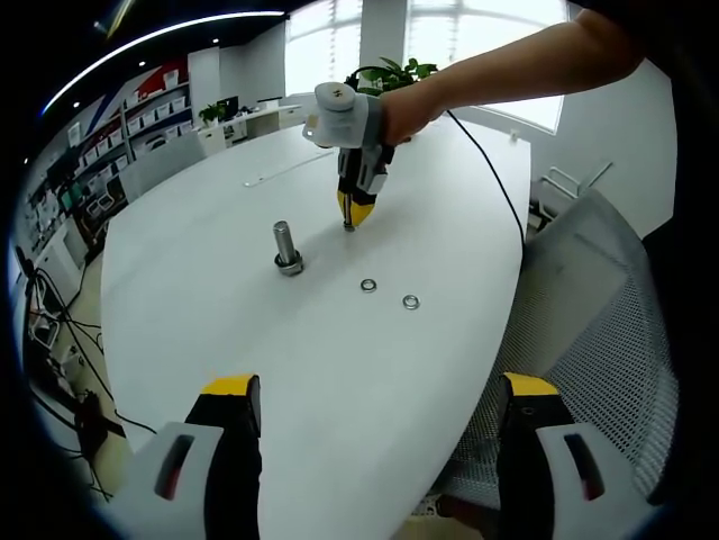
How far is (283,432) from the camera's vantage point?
155 mm

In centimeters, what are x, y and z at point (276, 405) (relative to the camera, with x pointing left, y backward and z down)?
(8.1, -17.1, 11.3)

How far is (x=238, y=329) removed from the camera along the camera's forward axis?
22.3 cm

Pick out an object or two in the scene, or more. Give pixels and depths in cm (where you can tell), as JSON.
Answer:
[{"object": "large bolt", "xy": [287, 248], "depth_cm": 26.1}, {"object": "mesh chair", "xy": [595, 314]}]

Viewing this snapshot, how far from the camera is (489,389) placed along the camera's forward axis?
0.188 m

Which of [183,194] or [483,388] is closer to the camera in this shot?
[483,388]

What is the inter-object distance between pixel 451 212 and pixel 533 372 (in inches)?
12.08

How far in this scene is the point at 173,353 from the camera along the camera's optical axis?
0.618ft

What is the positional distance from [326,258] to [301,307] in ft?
0.273

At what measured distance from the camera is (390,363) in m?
0.207

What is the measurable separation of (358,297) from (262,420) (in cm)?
16.3

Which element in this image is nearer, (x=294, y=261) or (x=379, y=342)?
(x=379, y=342)

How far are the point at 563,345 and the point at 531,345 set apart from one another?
40 mm

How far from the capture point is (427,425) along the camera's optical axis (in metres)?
0.164

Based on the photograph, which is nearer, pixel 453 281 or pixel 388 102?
pixel 388 102

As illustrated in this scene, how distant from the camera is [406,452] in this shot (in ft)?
0.486

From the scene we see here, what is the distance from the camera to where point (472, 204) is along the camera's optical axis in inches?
17.26

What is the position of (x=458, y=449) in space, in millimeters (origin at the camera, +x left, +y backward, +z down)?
(-73, -149, 145)
